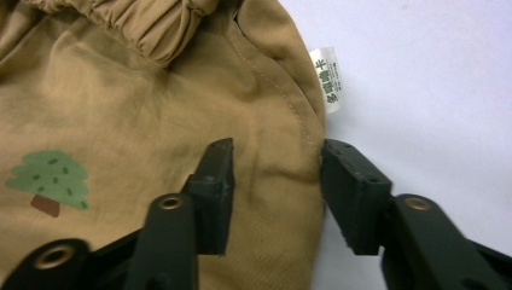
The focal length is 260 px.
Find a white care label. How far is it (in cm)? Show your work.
Location: (323, 56)
Edge pixels: (321, 49), (339, 109)
Size in the image = sqrt((339 - 321)^2 + (109 - 49)^2) = 63 px
Physical size ≈ 2.9 cm
Depth = focal length * physical size / size in the image = 260 * 2.9 / 63 = 12.0 cm
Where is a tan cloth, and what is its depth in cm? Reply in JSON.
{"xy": [139, 79], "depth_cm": 12.7}
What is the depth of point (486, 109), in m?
0.132
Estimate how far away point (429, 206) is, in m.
0.066
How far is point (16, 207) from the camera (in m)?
0.108
